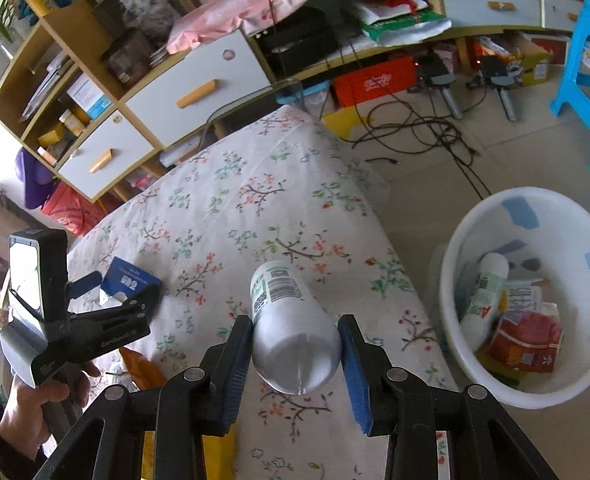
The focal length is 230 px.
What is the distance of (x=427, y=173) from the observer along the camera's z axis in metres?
0.561

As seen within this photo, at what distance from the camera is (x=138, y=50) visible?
50.5 cm

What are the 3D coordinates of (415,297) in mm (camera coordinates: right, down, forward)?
(84, 35, 168)

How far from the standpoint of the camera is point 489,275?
0.225 meters

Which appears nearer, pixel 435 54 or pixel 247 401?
pixel 247 401

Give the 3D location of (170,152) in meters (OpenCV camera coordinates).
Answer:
(-0.399, -0.304, 0.740)

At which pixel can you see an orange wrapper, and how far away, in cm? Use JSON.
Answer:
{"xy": [140, 366], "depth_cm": 20.3}

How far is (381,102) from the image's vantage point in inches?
28.46

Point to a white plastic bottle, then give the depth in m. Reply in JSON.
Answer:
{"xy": [291, 325], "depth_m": 0.100}

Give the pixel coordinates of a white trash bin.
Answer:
(465,332)

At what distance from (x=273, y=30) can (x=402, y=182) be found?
1.628 ft

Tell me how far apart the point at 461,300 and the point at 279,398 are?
21.8 cm

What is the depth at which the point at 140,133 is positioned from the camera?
24.52 inches

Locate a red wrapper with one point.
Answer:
(527, 340)

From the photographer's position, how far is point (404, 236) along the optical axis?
1.709 feet

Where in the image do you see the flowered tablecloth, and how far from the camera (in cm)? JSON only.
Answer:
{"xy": [258, 207], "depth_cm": 25.4}

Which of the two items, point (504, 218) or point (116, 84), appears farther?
point (116, 84)

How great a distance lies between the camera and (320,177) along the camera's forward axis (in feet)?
0.794

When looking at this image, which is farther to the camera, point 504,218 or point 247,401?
point 504,218

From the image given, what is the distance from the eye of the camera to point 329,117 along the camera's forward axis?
752 mm

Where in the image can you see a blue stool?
(575, 70)

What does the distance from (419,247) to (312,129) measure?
345mm

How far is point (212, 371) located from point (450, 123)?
80.6cm
